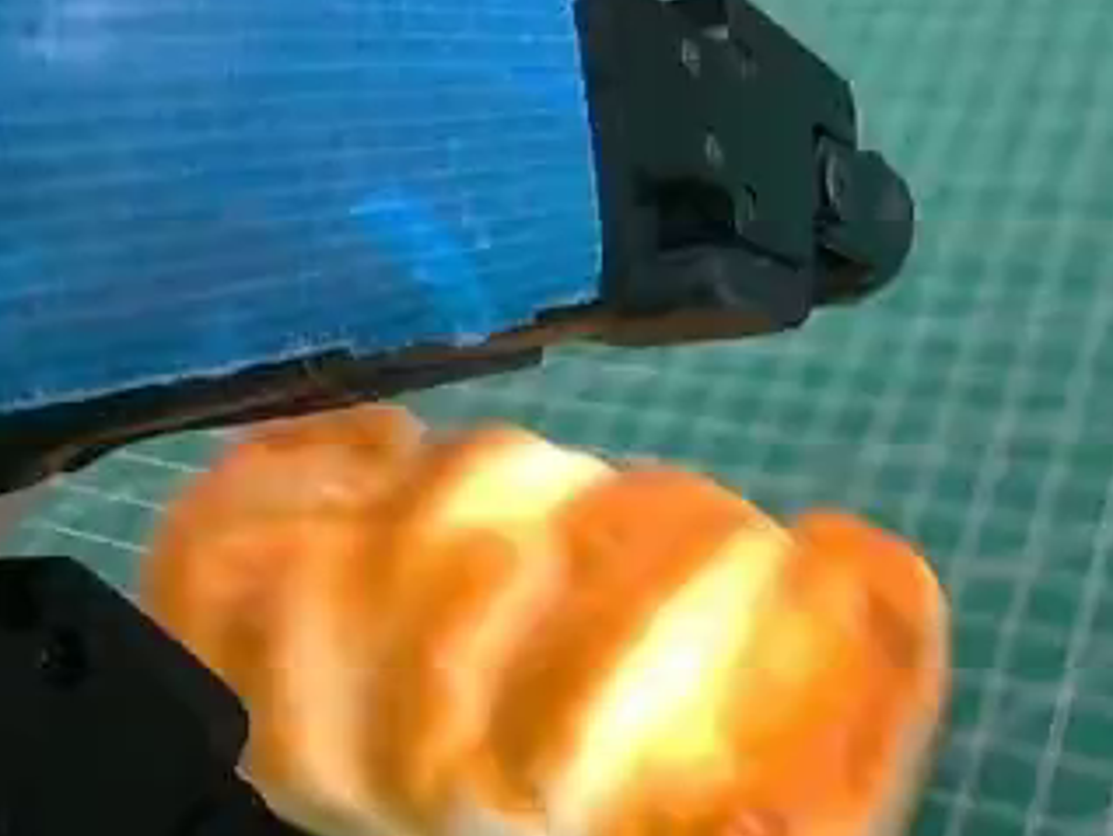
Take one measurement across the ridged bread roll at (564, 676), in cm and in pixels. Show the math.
True span ≈ 10.7 cm
Opposite edges: (147, 563), (918, 772)
Span in pixels = √((918 - 147)² + (772 - 563)²) = 799 px
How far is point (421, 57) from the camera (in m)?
0.070
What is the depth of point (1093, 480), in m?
0.211
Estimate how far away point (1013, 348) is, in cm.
23.1
